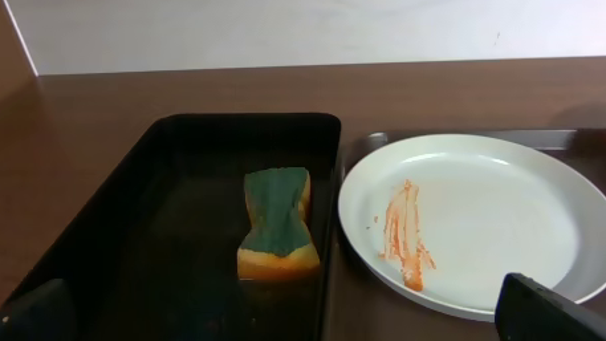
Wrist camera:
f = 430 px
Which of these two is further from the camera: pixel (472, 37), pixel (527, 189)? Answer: Pixel (472, 37).
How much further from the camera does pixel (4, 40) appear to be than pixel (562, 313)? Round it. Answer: 55 cm.
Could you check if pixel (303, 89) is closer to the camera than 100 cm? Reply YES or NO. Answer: YES.
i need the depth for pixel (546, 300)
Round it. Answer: 8 cm.
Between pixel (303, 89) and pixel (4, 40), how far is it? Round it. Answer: 47 cm.
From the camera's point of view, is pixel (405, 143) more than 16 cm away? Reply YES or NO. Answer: YES.
